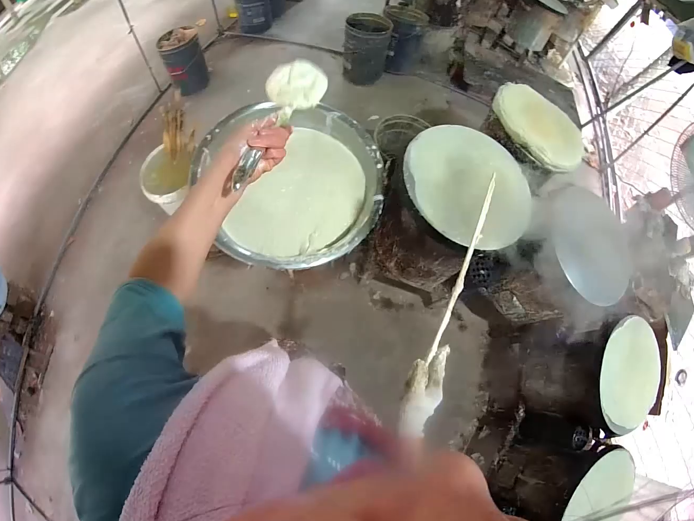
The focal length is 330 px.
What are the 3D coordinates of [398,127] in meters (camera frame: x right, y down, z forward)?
(0.234, -0.594, 1.356)

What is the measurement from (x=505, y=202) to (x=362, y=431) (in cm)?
73.0

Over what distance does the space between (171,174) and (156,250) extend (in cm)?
83.7

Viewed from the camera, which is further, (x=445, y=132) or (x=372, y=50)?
(x=372, y=50)

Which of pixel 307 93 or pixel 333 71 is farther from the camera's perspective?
pixel 333 71

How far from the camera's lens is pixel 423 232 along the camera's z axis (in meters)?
0.837

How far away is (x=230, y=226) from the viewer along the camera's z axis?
884 millimetres

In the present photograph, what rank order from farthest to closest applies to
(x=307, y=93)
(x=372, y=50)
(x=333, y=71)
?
1. (x=333, y=71)
2. (x=372, y=50)
3. (x=307, y=93)

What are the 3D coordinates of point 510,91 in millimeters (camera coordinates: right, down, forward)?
(582, -601, 935)

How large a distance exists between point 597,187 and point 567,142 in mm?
1438

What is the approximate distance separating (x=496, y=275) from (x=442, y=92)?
1.497m

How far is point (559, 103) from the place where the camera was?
1780mm

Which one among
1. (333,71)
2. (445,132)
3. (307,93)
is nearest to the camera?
(307,93)

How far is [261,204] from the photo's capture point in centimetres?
90.2

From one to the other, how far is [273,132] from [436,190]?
20.18 inches

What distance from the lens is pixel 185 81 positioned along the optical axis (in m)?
1.710

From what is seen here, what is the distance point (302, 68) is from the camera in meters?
0.501

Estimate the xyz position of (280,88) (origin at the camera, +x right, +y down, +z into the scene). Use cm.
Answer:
(-11.5, -30.4, 50.6)

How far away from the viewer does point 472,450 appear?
4.232ft

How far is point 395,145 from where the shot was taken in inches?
55.28

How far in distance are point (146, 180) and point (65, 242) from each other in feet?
3.796

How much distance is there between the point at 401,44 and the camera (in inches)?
68.21
